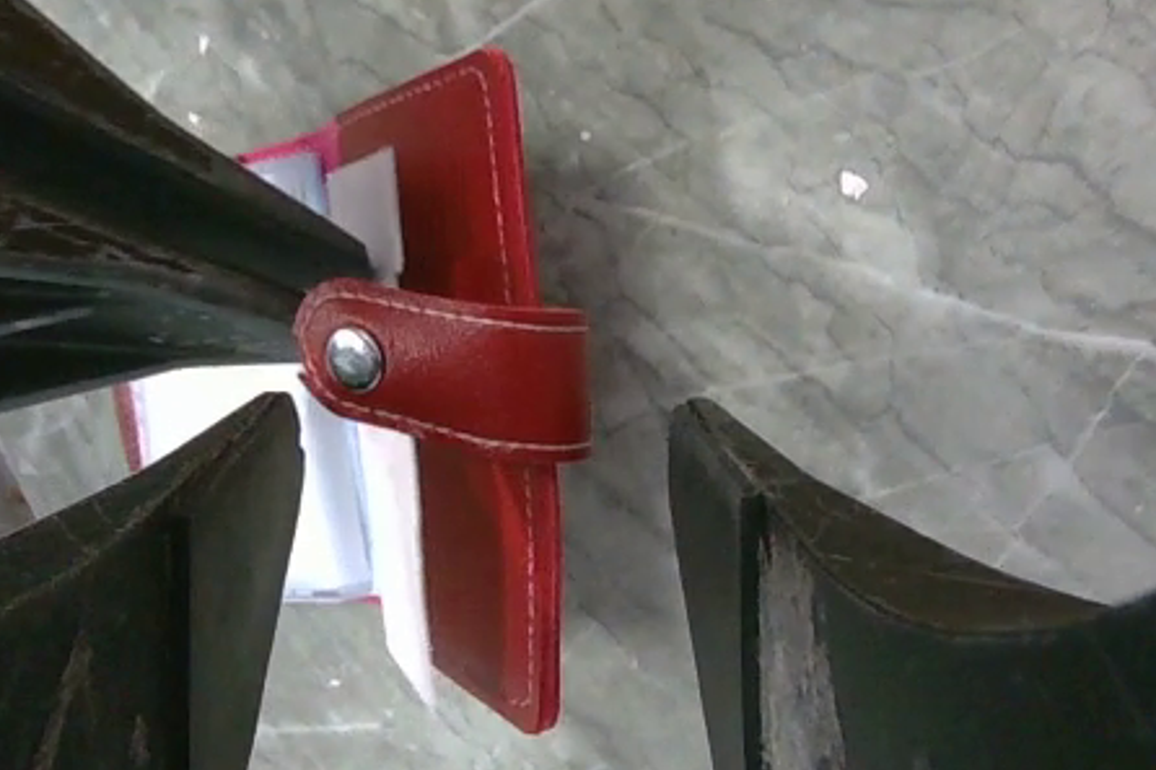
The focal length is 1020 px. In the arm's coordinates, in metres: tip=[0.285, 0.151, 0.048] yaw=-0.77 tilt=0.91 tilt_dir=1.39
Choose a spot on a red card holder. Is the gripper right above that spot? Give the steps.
Red card holder: at (488, 364)
Going straight down, the gripper lands at: (501, 405)
Offset right in the image ≈ 0.009 m
Offset up in the image ≈ 0.010 m
Image right, in the arm's axes = (cos(yaw), sin(yaw)) = (cos(-0.77), sin(-0.77)) = (0.718, -0.696)
Image up, in the arm's axes = (-sin(yaw), cos(yaw)) = (0.696, 0.718)
Move = offset right · image right + offset up · image up = 0.009 · (0.718, -0.696) + 0.010 · (0.696, 0.718) = (0.013, 0.001) m
Target = tip + move = (0.285, 0.151) + (0.013, 0.001) = (0.298, 0.152) m
Distance to move = √(0.013² + 0.001²) = 0.013 m
Lined up (within 0.02 m)? 0.013 < 0.02, so yes
